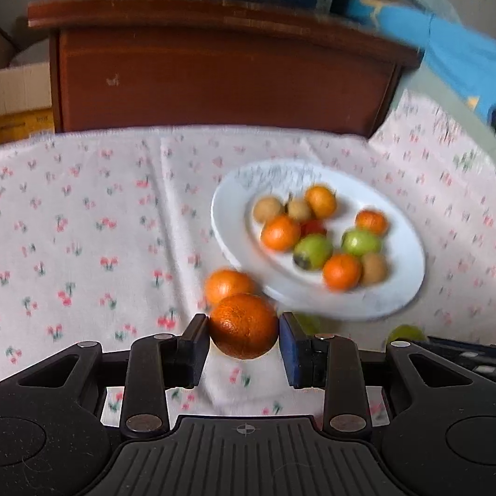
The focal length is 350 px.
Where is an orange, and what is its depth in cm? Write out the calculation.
Position in the image: (242, 322)
Edge pixels: (243, 293), (243, 359)
Apparent span = 359 - 293 = 66 px
True span ≈ 2.9 cm
Distance from the camera = focal length * true span / apparent span = 350 * 2.9 / 66 = 15.4 cm
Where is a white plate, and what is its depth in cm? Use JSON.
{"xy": [302, 290], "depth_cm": 25.0}
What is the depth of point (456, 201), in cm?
37.2
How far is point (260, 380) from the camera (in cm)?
20.5
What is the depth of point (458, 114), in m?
0.356
